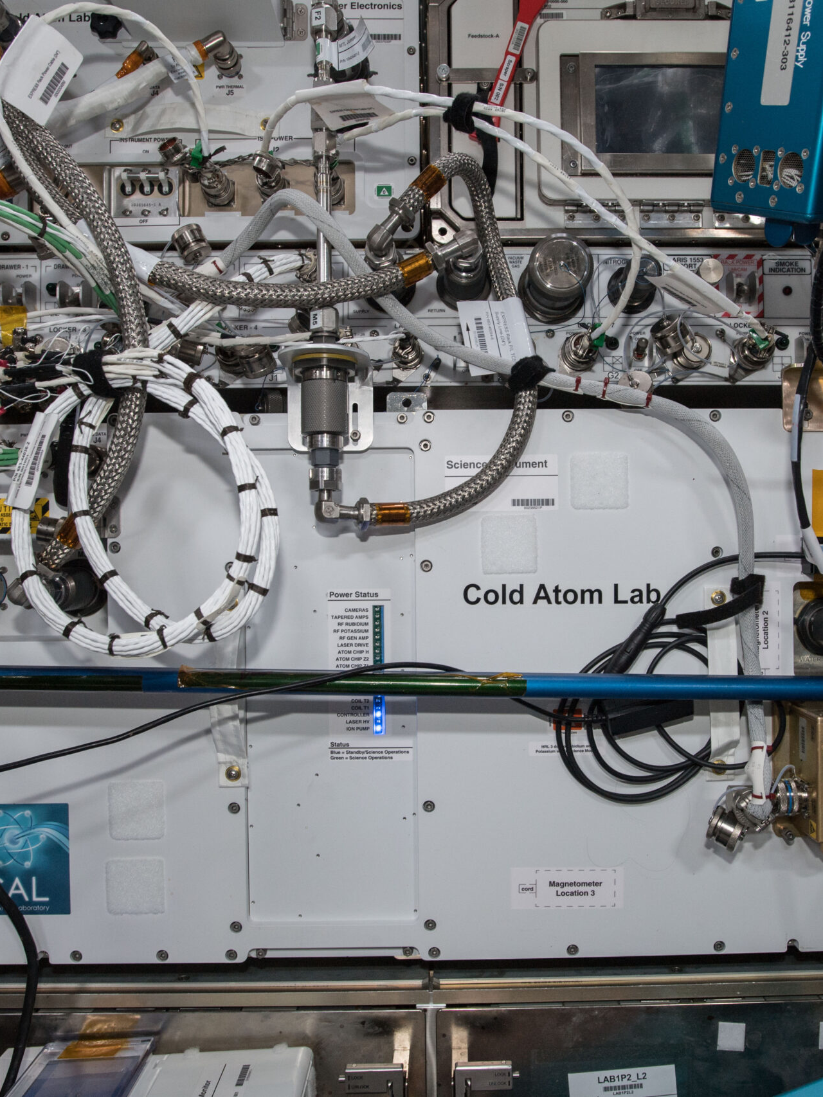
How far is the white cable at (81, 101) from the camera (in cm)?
74.5
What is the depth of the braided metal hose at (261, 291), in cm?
77.2
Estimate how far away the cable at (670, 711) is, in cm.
81.5
